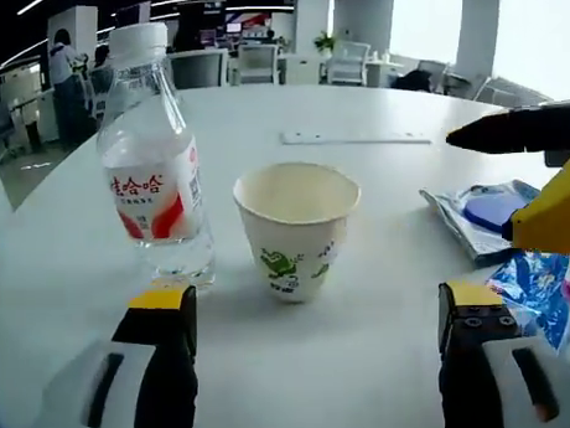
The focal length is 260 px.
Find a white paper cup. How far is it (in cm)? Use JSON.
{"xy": [296, 205], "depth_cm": 18.1}
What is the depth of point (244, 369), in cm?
12.2
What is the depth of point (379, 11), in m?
4.062
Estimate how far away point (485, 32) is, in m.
2.081
